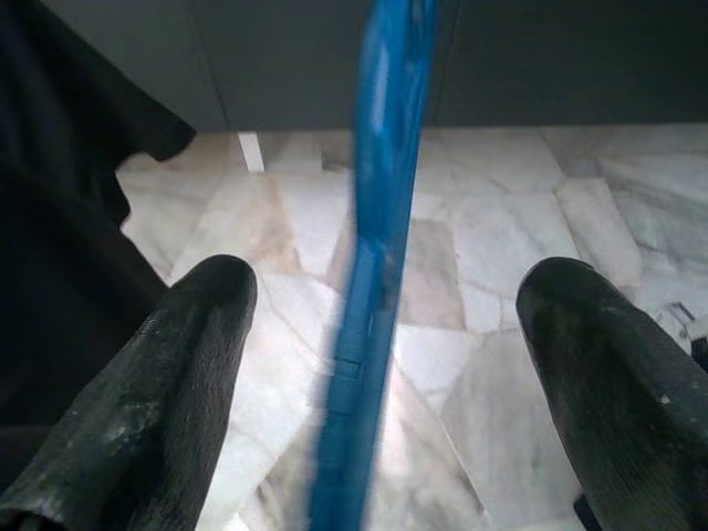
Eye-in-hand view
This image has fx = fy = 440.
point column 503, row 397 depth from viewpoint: 0.77 m
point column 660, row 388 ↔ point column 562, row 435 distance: 0.03 m
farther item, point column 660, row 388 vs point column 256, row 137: Point column 256, row 137
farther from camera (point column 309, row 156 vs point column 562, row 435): Point column 309, row 156
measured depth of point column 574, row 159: 1.02 m
